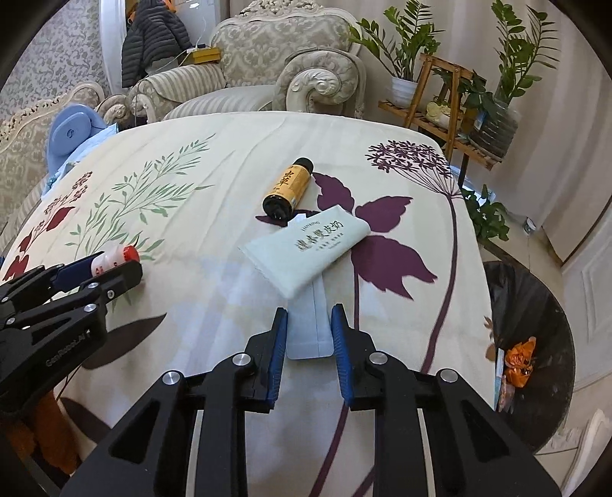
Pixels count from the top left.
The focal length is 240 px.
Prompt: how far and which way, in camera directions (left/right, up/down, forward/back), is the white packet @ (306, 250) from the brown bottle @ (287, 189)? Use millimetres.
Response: Right by 15 millimeters / down by 47 millimeters / back by 35 millimeters

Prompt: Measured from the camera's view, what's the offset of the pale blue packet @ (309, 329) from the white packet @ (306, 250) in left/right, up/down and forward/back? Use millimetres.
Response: Right by 1 millimeter / down by 40 millimeters / back by 24 millimeters

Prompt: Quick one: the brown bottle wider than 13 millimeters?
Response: Yes

